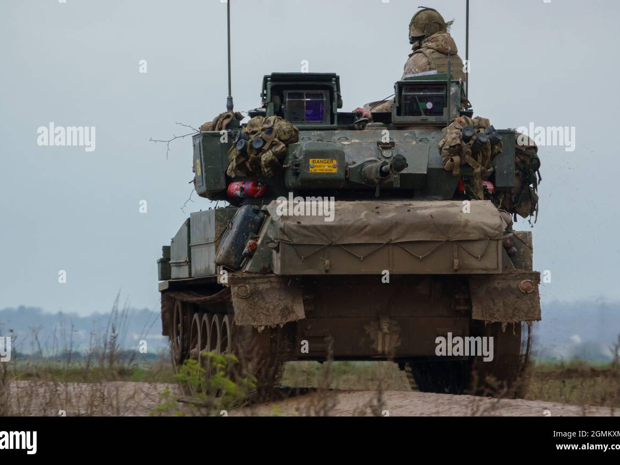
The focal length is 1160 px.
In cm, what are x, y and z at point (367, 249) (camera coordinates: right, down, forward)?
(55, 17, 1108)

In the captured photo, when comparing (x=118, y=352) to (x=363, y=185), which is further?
(x=363, y=185)

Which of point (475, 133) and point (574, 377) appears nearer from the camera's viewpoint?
point (475, 133)

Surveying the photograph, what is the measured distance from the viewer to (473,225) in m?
11.2

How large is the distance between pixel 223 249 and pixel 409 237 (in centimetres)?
203

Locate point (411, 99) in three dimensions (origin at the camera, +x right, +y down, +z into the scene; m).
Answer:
(1.23, -1.60, 14.00)

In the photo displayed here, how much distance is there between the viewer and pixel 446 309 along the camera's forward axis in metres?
12.1

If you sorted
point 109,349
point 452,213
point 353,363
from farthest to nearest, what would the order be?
point 353,363 > point 452,213 > point 109,349

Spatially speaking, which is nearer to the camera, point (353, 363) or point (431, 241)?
point (431, 241)

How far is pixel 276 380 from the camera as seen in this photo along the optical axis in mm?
12030

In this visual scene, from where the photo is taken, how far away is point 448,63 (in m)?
13.9

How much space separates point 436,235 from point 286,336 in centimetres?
200

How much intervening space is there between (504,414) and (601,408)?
930 millimetres

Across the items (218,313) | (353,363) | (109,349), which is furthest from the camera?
(353,363)

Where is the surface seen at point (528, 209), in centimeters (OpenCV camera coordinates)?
(267, -28, 1411)

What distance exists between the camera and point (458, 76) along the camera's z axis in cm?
1519

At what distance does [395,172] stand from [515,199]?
7.48 ft

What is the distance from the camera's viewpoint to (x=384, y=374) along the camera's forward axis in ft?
56.7

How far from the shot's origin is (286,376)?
1945cm

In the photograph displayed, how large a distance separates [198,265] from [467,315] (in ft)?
11.4

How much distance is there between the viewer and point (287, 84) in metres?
13.9

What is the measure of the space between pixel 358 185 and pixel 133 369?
3.64 m

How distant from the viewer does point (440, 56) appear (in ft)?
50.4
